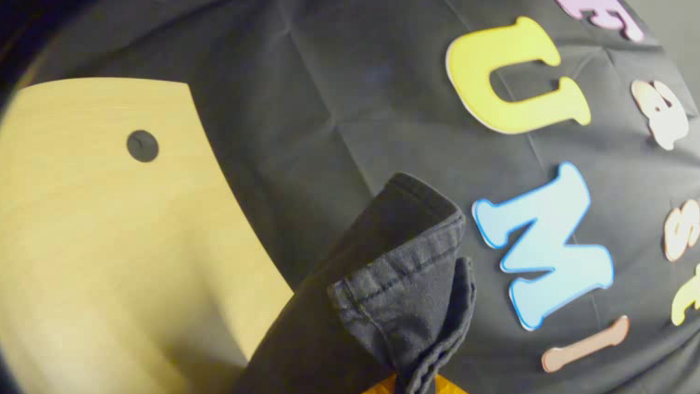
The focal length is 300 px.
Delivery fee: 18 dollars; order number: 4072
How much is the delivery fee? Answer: 18 dollars
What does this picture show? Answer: A dark folded garment held up near a black cloth with colourful letters on it, beside a light wooden surface with a round dark spot.
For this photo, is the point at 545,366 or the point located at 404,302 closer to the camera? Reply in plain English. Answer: Going with the point located at 404,302.
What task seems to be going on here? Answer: Handling or folding a garment
